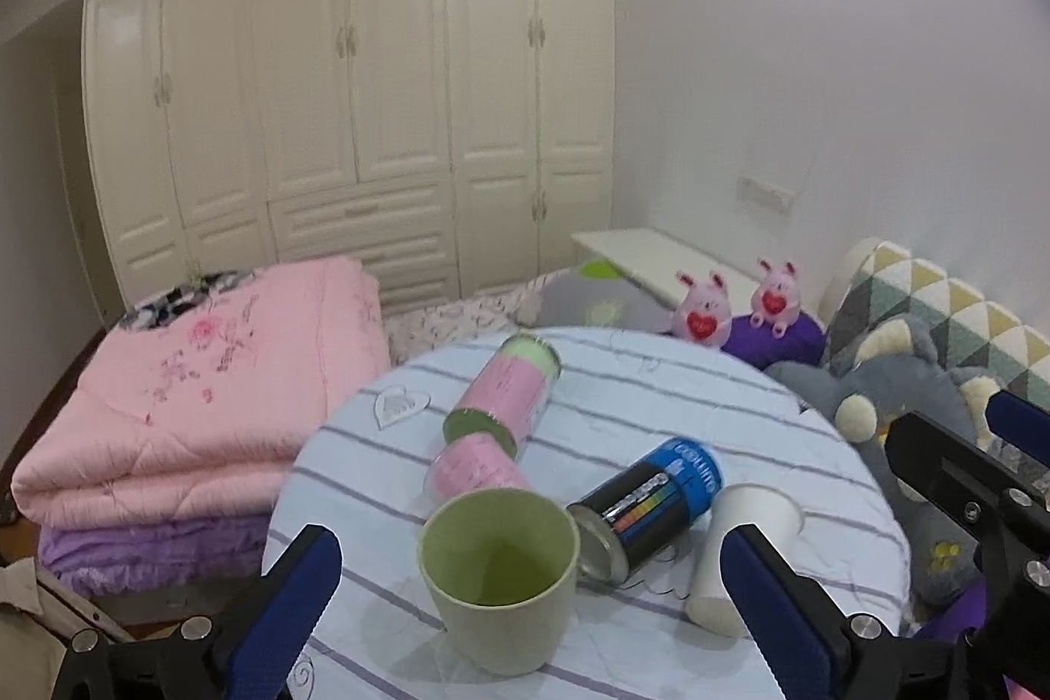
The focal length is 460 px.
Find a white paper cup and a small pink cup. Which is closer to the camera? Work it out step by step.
White paper cup: at (761, 506), depth ≈ 26.4 cm
Small pink cup: at (472, 463), depth ≈ 31.9 cm
Depths: 26.4 < 31.9
Closer: white paper cup
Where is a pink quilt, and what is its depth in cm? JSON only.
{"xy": [189, 418], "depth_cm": 68.6}
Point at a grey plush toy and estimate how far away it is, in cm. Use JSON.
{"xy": [890, 374], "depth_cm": 67.6}
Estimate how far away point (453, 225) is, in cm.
190.3
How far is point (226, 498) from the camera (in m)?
0.70
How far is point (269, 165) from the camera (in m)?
1.45
